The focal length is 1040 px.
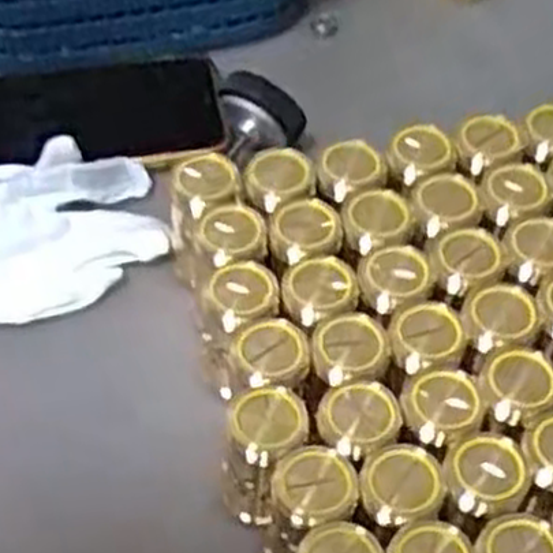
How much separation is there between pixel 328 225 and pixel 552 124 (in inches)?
4.77

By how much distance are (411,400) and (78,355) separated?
0.522 feet

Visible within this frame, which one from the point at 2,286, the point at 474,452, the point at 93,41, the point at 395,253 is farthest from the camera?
the point at 93,41

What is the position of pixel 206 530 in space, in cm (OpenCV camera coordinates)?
(-2.9, 10.7, 43.1)

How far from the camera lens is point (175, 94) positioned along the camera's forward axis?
0.604 meters

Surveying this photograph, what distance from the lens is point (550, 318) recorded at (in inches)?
17.16

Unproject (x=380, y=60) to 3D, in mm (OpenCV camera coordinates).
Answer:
(61, -126, 643)

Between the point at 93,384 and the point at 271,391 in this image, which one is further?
the point at 93,384

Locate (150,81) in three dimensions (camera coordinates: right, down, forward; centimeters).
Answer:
(-7.1, -10.8, 60.0)

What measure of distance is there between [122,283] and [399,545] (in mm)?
198

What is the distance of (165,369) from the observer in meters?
0.471

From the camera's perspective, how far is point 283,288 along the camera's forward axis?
1.421ft

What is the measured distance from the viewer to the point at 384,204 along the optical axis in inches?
18.22

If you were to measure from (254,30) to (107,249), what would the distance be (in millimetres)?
183

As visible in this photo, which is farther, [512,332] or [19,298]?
[19,298]

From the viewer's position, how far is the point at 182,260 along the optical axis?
1.646 ft

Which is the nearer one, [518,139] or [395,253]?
[395,253]

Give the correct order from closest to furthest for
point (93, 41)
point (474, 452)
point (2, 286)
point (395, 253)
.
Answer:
point (474, 452) < point (395, 253) < point (2, 286) < point (93, 41)

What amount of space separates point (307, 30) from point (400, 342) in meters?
0.269

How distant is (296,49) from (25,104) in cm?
16.0

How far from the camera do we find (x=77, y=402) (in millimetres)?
463

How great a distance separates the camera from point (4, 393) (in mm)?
464

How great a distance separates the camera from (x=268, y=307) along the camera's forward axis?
425 mm
